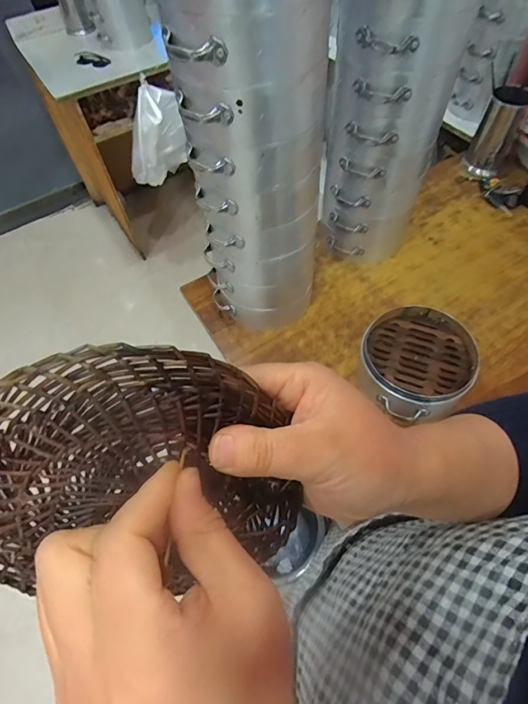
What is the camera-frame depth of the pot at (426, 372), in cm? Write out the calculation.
Edges: (360, 365), (479, 365)
Physical size across the view ≈ 21.2 cm
Size in pixels = 479 - 360 = 119 px
Focal length ≈ 400 px
Depth = focal length * physical size / size in pixels = 400 * 21.2 / 119 = 71.3 cm
